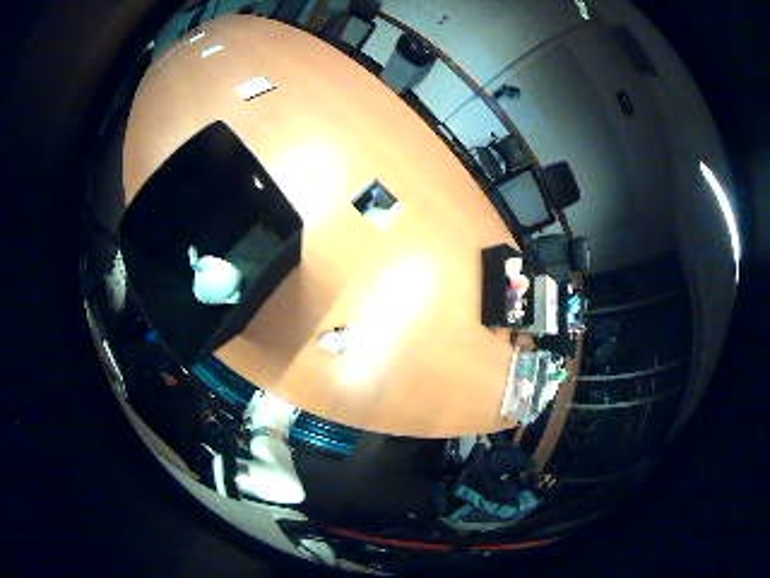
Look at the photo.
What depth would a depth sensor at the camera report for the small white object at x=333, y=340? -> 41.7 cm
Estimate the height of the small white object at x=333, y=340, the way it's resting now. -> 4.8 cm
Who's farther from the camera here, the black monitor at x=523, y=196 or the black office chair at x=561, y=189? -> the black monitor
